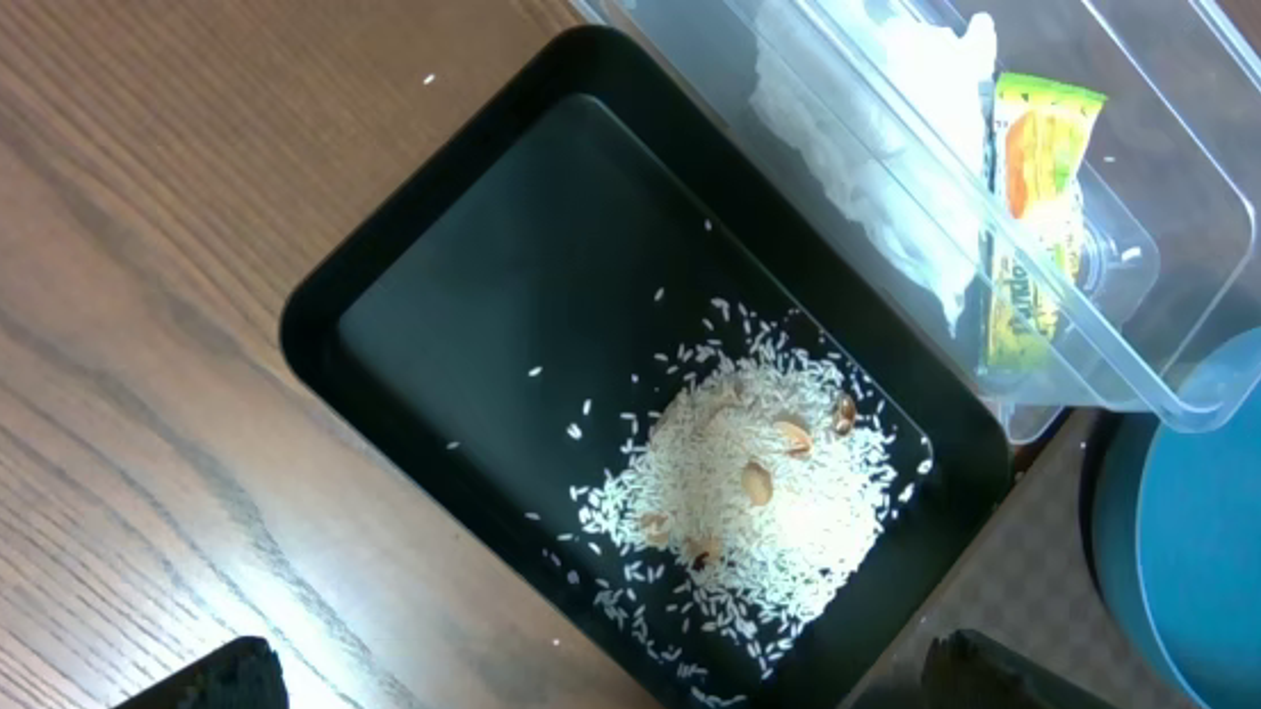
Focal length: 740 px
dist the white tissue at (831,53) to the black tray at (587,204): 0.117 m
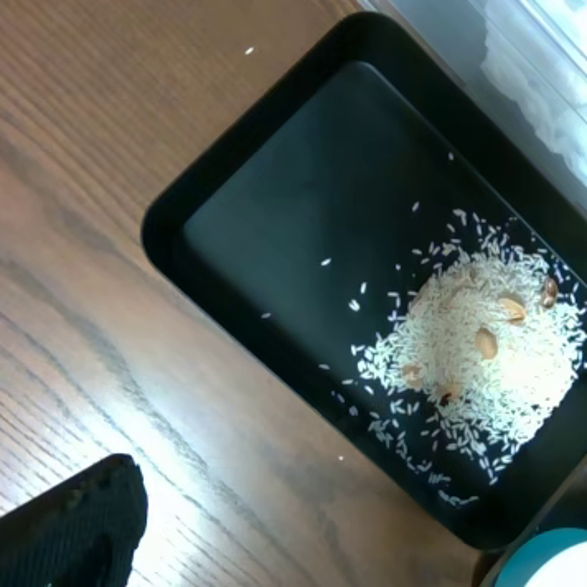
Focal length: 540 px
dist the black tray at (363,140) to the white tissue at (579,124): 0.128 m
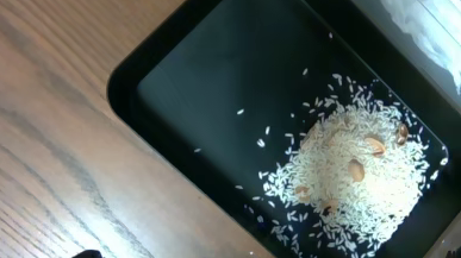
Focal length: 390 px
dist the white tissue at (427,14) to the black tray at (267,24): 0.130 m
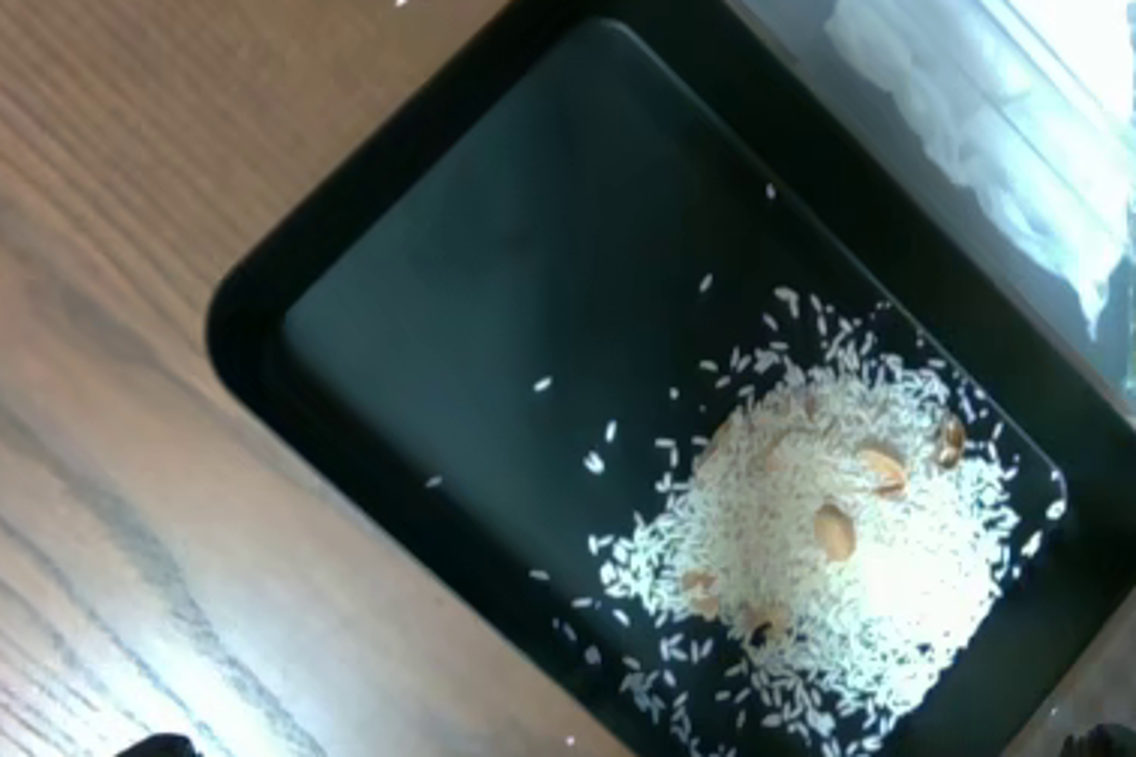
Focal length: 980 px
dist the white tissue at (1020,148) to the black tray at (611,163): 0.133 m
